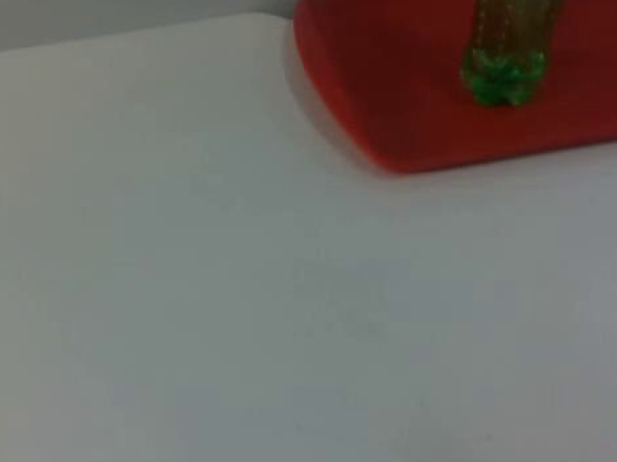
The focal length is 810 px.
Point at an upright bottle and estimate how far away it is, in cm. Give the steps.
Location: (509, 52)
Edges: (471, 33), (548, 50)
Size in pixels = sqrt((548 - 471)^2 + (50 - 33)^2) = 79 px
Actual size: about 5.8 cm
Distance from the camera = focal length * actual size / size in pixels = 810 * 5.8 / 79 = 59.5 cm
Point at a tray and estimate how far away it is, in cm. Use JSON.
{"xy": [418, 103], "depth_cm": 65.0}
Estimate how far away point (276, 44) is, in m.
0.723
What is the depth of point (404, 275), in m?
0.540
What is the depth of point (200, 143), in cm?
63.9
